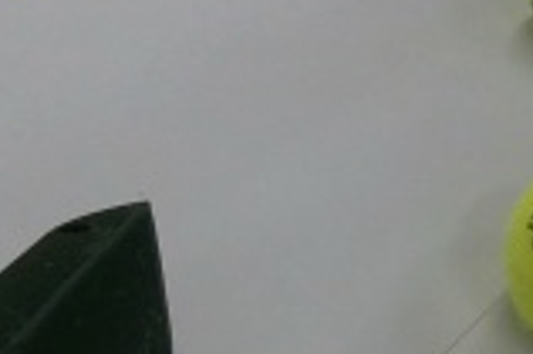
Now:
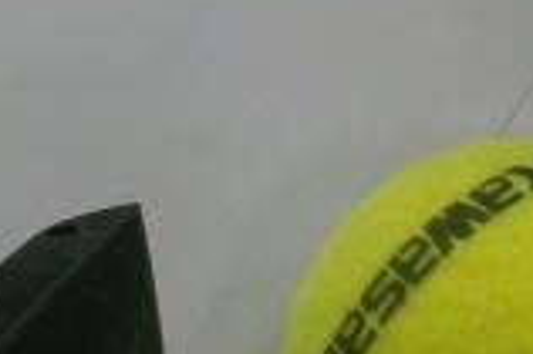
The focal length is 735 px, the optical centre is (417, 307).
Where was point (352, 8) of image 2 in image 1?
[523, 124]
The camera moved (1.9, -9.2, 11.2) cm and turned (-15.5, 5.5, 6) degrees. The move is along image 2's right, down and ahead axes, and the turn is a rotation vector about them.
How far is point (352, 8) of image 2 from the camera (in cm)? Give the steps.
Match in image 1: (523, 124)
Lens distortion: small
Without the rotation = (523, 124) rotated by (15.5, -5.5, -6) degrees = (427, -113)
Shift in y = -113 − 8 = -121 px
Pixels from centre = -113 − 307 = -420 px
Depth = (focal length × move down − pixels from centre × move ahead) / shift = (735 × (-9.2) − (-420) × 11.2) / (-121) = (-6762 − (-4704)) / (-121) = -2058 / (-121) = 17.0 cm
